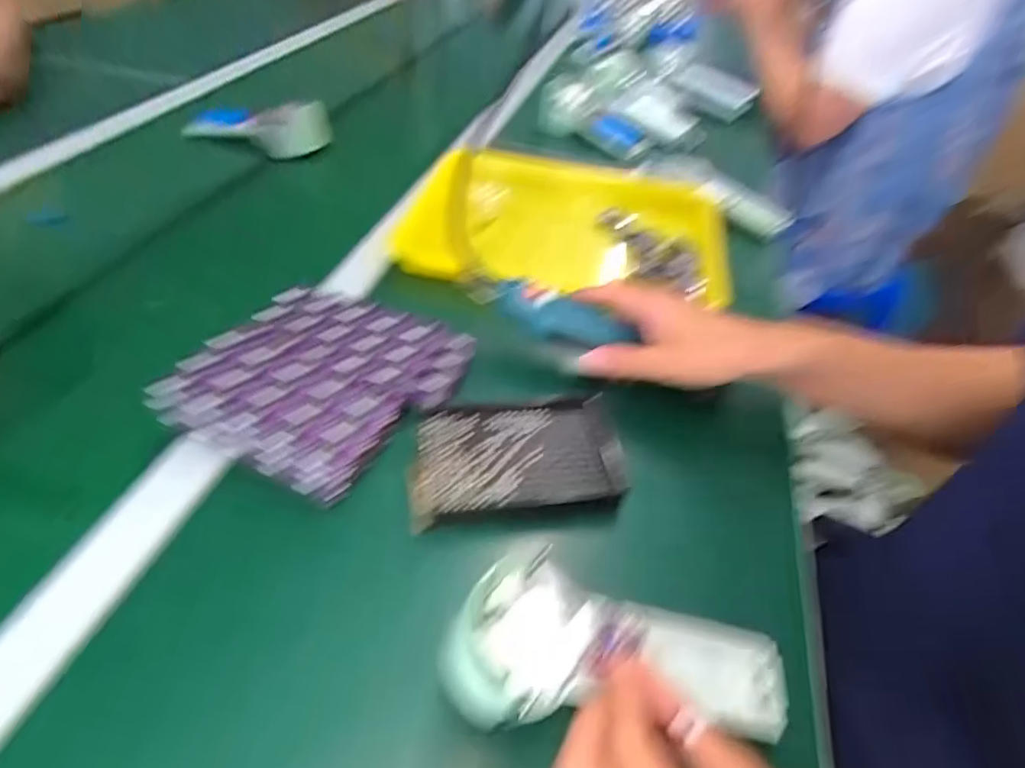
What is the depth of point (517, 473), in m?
0.384
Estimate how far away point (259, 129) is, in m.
0.689
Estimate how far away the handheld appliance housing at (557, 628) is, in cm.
26.9
